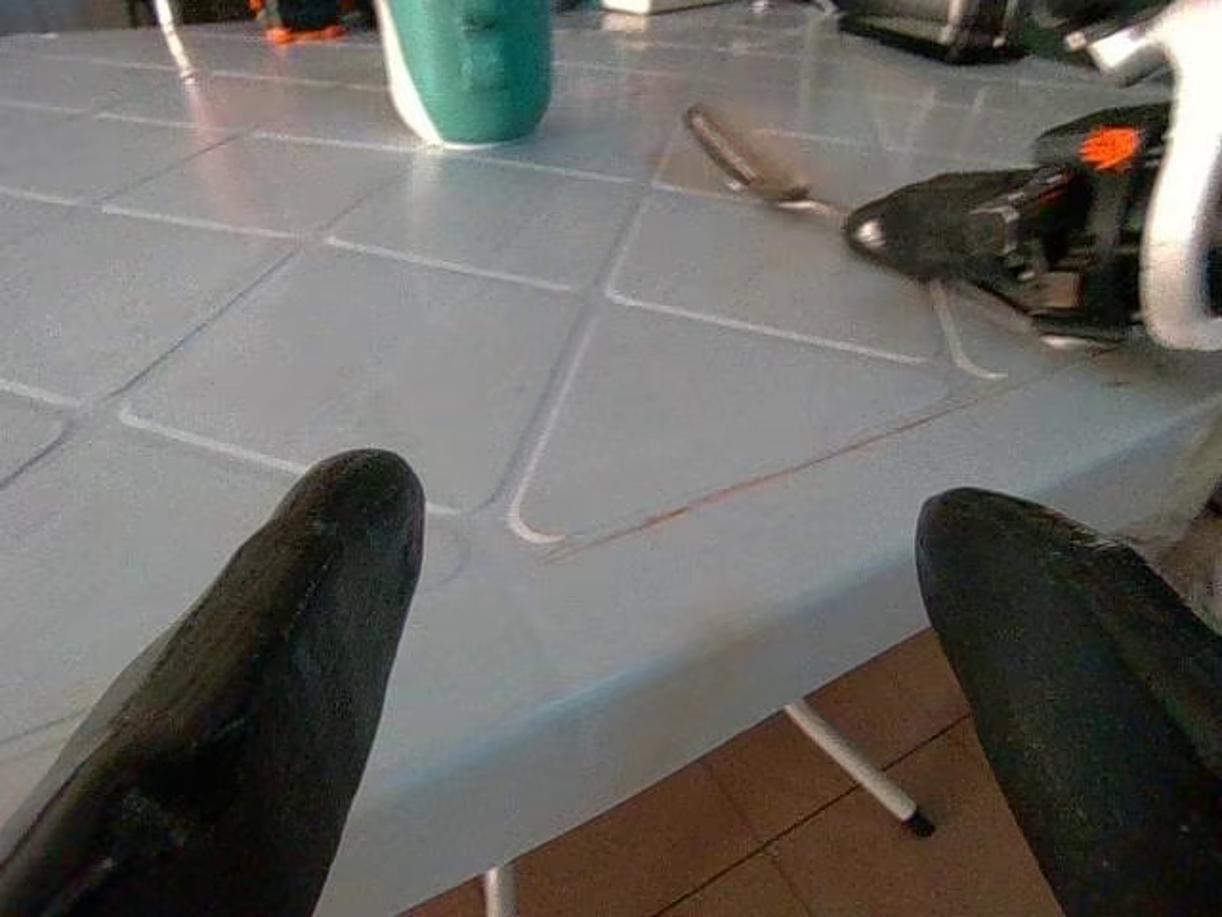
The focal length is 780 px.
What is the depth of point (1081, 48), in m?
0.20
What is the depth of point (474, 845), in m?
0.13
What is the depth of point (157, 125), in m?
0.40
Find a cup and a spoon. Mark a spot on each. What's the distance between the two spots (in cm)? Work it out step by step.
Cup: pixel (470, 65), depth ≈ 33.4 cm
Spoon: pixel (743, 163), depth ≈ 32.6 cm
Difference across the image ≈ 12.6 cm
Depth difference = 33.4 − 32.6 = 0.8 cm
Distance = √(difference across the image² + depth difference²) = √(12.6² + 0.8²) = 12.6 cm
